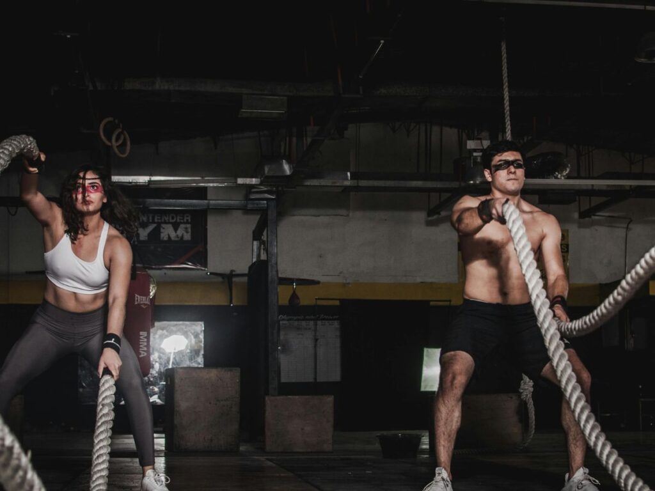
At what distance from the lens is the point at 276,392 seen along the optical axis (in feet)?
24.1

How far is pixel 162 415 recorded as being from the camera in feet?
38.1

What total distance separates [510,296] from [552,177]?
3.59 meters

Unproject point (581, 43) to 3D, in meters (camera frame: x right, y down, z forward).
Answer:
(2.12, -1.69, 6.80)

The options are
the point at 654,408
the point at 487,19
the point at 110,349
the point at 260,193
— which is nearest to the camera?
the point at 110,349

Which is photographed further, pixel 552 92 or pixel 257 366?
pixel 257 366

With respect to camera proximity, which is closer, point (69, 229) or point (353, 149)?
point (69, 229)

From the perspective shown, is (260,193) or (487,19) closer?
(487,19)

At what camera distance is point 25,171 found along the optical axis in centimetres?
309

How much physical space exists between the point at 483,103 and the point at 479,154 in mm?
687

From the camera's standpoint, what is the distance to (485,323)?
11.8 feet

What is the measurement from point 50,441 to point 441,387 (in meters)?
7.37

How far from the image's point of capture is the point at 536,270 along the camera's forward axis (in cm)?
258

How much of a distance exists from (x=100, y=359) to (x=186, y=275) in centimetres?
876

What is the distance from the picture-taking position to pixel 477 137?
7156 mm

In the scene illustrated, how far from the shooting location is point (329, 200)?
12102 mm

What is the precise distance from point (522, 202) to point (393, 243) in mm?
8277

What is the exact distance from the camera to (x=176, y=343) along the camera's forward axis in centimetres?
1187

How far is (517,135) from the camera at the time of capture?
30.1ft

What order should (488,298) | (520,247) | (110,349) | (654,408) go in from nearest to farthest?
(520,247)
(110,349)
(488,298)
(654,408)

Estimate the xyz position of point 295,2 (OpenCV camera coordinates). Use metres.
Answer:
(-0.24, -1.82, 6.07)

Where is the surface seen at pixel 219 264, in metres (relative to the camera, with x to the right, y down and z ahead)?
(-1.56, 0.28, 11.77)

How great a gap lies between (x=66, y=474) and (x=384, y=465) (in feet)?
6.03
